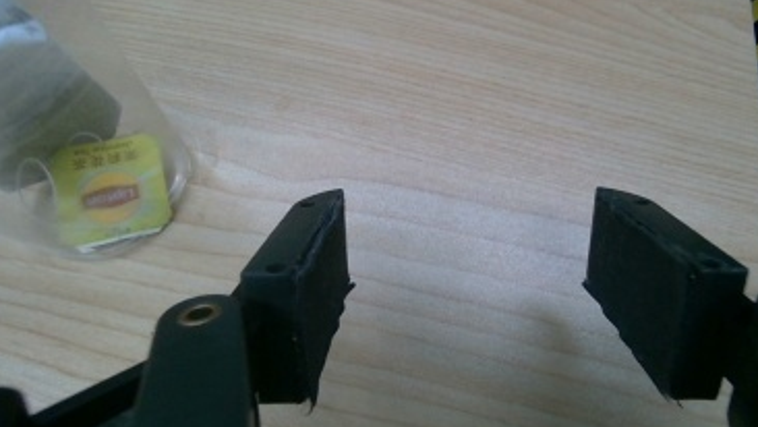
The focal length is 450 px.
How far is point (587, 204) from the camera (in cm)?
13.7
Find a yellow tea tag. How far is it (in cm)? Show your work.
Position in the image: (108, 175)
Edges: (101, 141), (118, 239)
Apparent span = √((118 - 101)² + (239 - 141)²) = 99 px
Physical span ≈ 3.0 cm
Distance = focal length × physical span / apparent span = 450 × 3.0 / 99 = 13.6 cm
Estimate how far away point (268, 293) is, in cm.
6.6
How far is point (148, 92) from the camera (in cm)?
15.8
